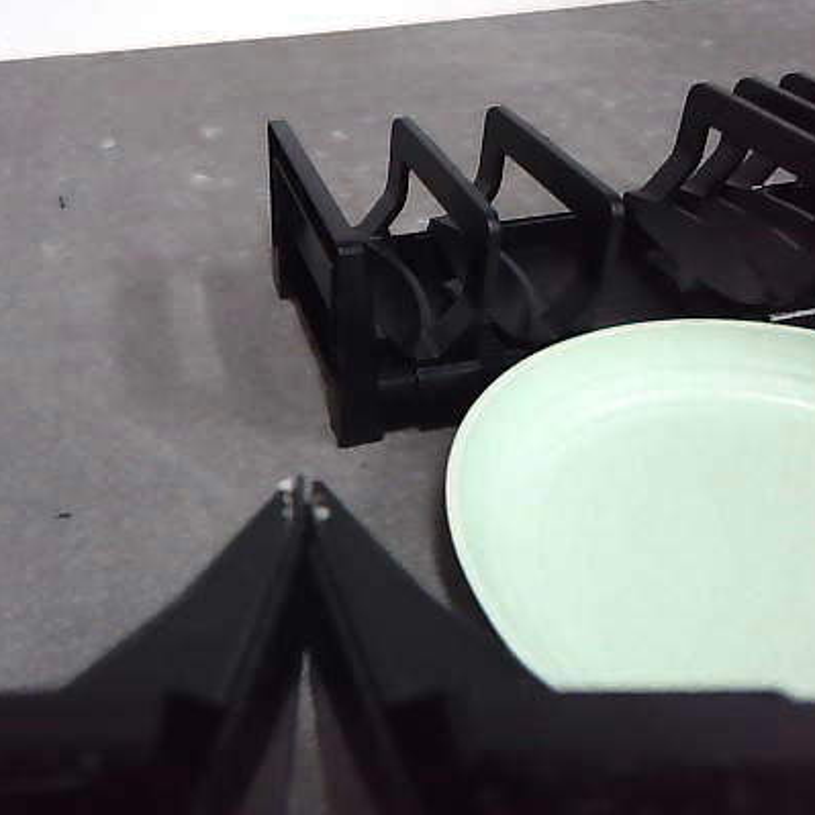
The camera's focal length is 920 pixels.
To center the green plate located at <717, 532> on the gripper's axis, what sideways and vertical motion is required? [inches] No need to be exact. Shift 5 inches to the right and 3 inches down.
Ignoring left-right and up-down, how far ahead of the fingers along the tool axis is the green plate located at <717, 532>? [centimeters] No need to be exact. Roughly 13 centimeters.
